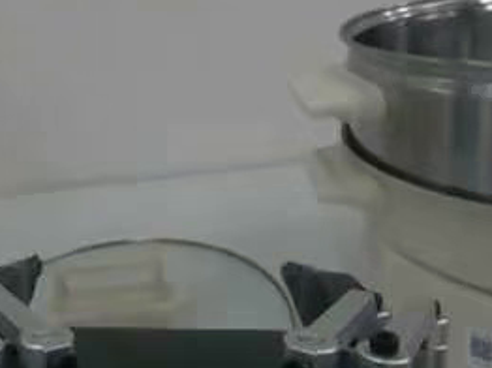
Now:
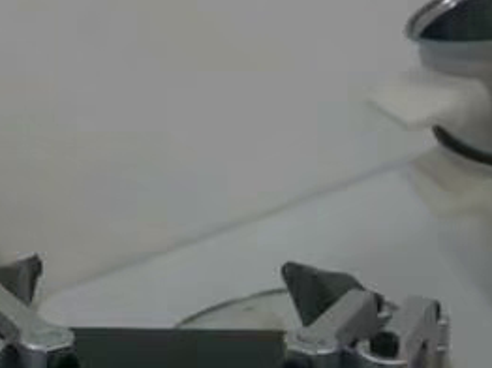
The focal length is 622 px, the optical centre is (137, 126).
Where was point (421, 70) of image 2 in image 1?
[341, 67]
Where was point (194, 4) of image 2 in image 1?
out of view
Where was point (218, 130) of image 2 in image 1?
[167, 83]
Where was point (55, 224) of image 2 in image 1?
out of view
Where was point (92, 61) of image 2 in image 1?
out of view
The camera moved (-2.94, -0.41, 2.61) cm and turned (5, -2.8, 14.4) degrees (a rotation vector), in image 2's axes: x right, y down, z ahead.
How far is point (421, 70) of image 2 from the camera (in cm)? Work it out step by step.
In image 1: (341, 67)
Lens distortion: small
With the camera's turn undone = (341, 67) rotated by (-5, 2.8, -14.4) degrees = (359, 67)
Parallax in x = 359 - 421 = -62 px
Pixels from centre = 359 - 137 = 222 px
Depth = (focal length × move right - pixels from centre × move ahead) / parallax = (622 × (-2.94) - 222 × 2.61) / (-62) = (-1828.68 - 579.42) / (-62) = -2408.1 / (-62) = 38.8 cm
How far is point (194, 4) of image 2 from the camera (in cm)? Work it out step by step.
In image 1: out of view, so can't triangulate
Depth ≈ 71.2 cm
